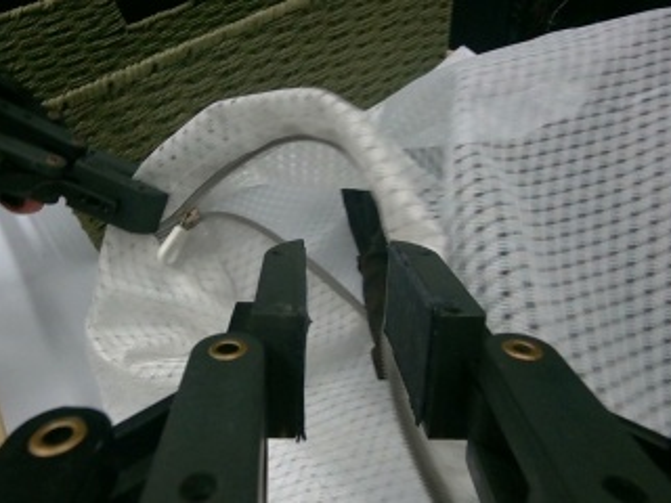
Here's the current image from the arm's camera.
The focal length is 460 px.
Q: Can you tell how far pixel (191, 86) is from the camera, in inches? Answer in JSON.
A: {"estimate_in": 12.0}
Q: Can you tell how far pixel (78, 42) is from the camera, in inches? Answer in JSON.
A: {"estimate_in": 18.0}
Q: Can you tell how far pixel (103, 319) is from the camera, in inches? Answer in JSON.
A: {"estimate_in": 8.0}
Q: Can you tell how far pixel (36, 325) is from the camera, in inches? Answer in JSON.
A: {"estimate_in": 11.7}
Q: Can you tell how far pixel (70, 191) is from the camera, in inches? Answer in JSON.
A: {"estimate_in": 7.3}
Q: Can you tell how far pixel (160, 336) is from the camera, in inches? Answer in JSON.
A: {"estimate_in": 8.2}
